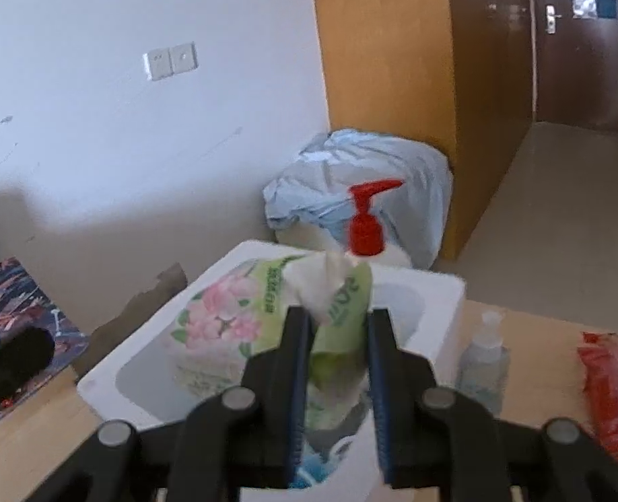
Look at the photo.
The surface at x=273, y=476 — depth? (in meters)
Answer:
Roughly 0.070 m
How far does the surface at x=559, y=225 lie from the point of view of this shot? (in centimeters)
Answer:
Roughly 182.9 cm
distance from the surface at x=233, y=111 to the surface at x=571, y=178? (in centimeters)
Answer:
Roughly 214.7 cm
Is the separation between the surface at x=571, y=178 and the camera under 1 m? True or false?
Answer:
False
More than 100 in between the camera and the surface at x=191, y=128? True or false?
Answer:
False
